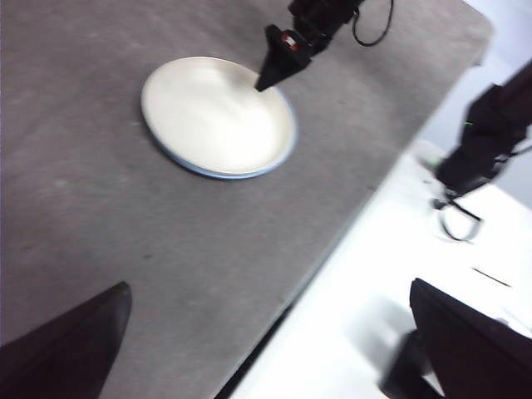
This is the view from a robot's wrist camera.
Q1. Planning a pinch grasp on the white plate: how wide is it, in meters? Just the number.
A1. 0.217

